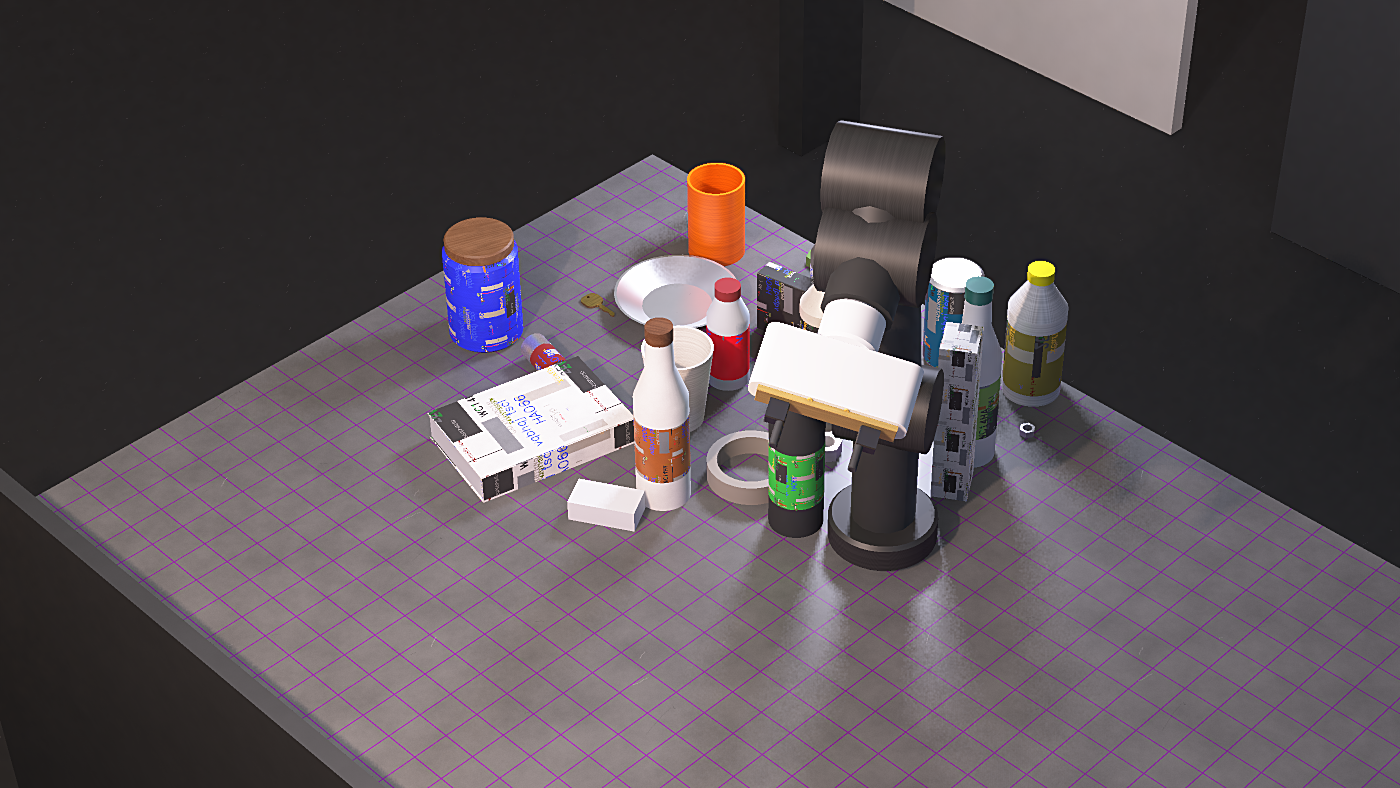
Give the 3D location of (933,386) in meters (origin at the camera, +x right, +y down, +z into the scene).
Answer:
(0.236, -0.008, 2.507)

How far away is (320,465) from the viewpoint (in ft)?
9.10

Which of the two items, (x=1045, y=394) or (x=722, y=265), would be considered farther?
(x=722, y=265)

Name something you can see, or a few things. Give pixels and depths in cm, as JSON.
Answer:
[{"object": "bottle", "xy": [797, 477], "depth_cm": 261.5}]

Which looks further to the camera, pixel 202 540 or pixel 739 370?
pixel 739 370

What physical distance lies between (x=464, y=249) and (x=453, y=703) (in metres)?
0.60

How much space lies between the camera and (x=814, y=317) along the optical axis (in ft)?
9.23

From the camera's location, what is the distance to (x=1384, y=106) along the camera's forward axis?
3933mm

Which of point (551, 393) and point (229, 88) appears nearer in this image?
point (551, 393)

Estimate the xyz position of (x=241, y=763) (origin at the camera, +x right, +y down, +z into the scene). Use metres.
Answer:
(-0.437, 0.352, 2.361)

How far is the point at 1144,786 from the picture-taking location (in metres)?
2.39

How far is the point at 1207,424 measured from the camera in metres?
3.84

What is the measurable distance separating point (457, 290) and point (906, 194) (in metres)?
0.78

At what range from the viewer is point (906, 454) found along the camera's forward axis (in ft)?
8.40

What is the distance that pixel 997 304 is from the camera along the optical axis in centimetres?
408.4

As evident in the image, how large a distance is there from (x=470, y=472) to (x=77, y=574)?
1.532 feet

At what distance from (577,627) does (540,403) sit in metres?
0.33

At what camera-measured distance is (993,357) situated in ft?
8.76
